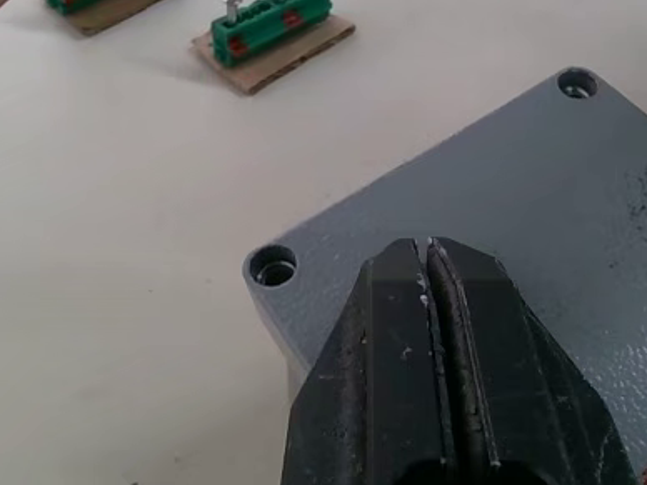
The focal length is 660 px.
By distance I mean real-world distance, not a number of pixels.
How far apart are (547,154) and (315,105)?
10.4cm

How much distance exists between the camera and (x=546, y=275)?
11.1 cm

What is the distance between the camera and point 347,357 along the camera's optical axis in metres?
0.072

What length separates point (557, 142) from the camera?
125 millimetres

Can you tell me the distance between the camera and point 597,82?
0.431ft

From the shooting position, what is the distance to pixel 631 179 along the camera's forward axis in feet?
0.393

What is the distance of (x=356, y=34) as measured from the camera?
0.771 feet

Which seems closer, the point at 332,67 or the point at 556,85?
the point at 556,85

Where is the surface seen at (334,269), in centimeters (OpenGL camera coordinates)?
(0.2, -0.5, -11.5)

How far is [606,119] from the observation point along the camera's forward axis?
12.7 centimetres

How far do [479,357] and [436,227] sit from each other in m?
0.053

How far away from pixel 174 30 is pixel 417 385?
0.644 ft

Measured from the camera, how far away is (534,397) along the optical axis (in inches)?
2.48

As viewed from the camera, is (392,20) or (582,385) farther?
(392,20)

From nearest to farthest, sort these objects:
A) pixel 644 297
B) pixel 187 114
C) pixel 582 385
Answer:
pixel 582 385 < pixel 644 297 < pixel 187 114

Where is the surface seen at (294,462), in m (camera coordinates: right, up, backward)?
(-0.003, -0.021, -0.063)

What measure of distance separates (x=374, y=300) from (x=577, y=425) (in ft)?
0.083

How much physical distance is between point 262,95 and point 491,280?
15.1 centimetres

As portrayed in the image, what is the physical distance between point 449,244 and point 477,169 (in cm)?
3.4

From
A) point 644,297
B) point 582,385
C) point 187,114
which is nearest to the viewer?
point 582,385

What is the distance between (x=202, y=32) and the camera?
0.229 m

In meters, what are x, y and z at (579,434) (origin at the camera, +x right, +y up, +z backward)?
(0.024, -0.018, -0.061)

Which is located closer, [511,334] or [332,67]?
[511,334]
